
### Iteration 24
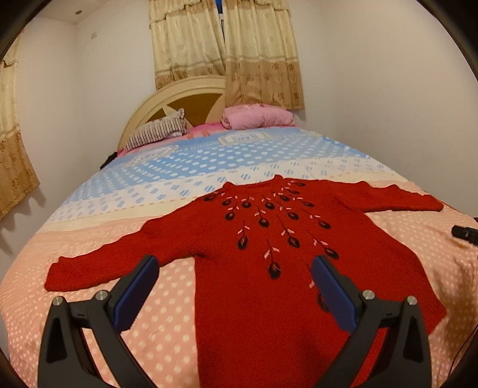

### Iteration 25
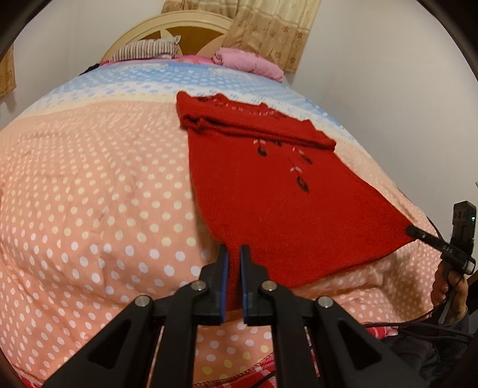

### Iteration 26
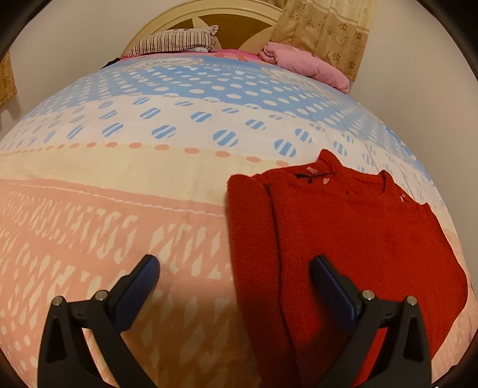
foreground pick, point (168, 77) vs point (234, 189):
Point (234, 189).
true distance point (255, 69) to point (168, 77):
40 cm.
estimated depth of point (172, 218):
13 cm.
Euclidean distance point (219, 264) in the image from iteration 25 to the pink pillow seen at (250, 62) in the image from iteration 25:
149 cm.
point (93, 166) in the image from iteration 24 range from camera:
172 cm.
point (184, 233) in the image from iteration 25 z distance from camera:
17 cm.
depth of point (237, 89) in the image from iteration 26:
34 cm.
